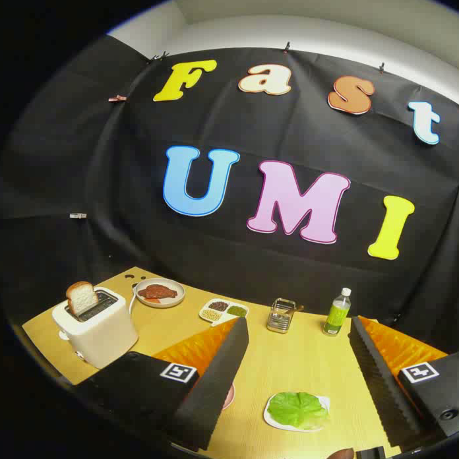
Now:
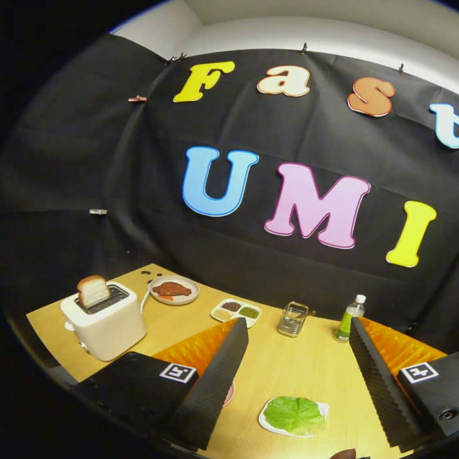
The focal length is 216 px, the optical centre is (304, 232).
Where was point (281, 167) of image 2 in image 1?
[263, 165]
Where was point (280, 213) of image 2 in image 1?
[262, 210]
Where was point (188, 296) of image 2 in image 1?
[175, 298]
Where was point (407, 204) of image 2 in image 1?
[386, 199]
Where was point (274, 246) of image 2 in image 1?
[256, 244]
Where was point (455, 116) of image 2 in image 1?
[433, 113]
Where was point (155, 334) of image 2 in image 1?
[147, 337]
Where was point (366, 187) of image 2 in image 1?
[346, 183]
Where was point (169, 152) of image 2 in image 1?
[149, 152]
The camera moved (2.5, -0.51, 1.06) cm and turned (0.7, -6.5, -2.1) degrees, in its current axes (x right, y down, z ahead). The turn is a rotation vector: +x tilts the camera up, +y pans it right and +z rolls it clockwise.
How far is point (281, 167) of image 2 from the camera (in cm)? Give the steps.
In image 1: (263, 165)
Lens distortion: too large to triangulate
Depth by eye: about 75.5 cm
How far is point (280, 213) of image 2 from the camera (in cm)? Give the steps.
In image 1: (262, 210)
Lens distortion: small
Corrected for the turn = (262, 210) rotated by (-0.7, 6.5, 2.1) degrees = (288, 212)
Shift in x = 288 - 280 = 8 px, too small to triangulate
Depth by eye: about 78.6 cm
